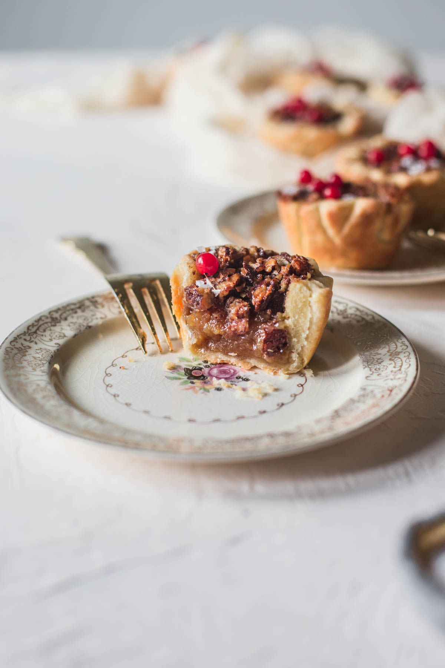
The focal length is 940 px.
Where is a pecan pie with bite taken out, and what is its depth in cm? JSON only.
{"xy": [251, 307], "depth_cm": 39.8}
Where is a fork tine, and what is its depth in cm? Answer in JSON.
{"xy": [129, 313], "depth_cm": 42.1}
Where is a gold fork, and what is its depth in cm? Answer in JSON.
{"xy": [132, 288], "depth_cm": 43.6}
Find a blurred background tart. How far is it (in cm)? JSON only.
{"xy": [345, 220], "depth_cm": 48.4}
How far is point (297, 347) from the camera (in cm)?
39.3
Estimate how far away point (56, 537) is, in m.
0.311
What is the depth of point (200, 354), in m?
0.405
